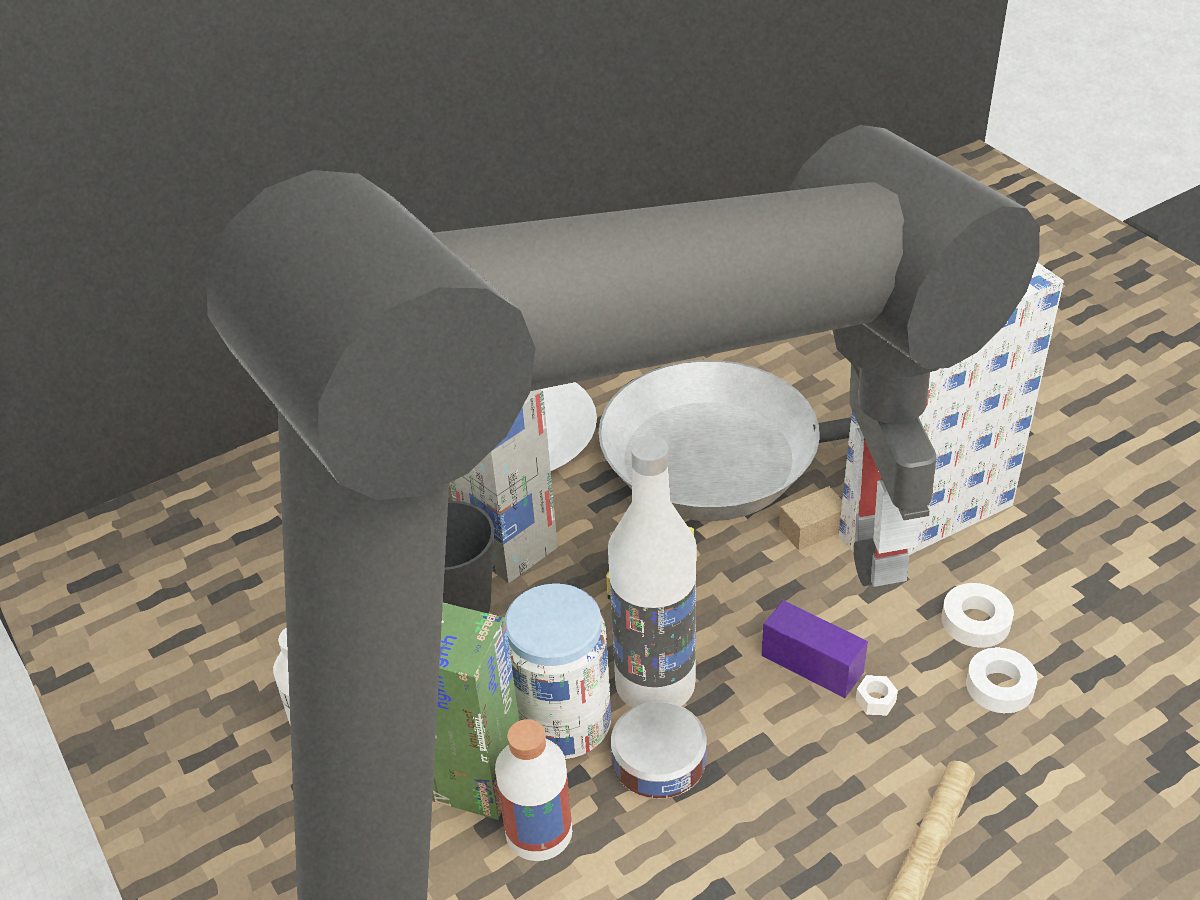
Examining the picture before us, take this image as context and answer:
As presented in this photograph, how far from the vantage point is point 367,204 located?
0.61 m

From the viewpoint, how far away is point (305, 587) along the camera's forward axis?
67.6 centimetres

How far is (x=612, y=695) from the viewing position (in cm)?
129.6

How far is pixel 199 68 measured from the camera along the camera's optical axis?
1297 millimetres

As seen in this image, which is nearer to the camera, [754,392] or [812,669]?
[812,669]

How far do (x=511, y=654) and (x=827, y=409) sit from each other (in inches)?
22.67

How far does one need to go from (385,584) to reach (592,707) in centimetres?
57.2

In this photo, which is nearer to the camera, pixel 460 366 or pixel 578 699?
pixel 460 366

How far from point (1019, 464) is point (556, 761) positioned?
1.977ft

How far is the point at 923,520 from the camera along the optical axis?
4.541 ft

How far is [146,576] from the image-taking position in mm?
1434

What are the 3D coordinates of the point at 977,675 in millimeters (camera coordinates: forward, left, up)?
(1272, -349, -209)

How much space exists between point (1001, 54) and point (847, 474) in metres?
2.65

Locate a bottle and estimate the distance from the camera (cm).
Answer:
[533, 793], 110.5 cm

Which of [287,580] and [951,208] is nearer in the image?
[287,580]

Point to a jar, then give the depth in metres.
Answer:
(561,665), 1.157 metres

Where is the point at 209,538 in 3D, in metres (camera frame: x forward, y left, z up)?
(1.471, 0.418, -0.095)

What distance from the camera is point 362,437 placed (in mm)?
579

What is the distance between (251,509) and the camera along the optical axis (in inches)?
59.10
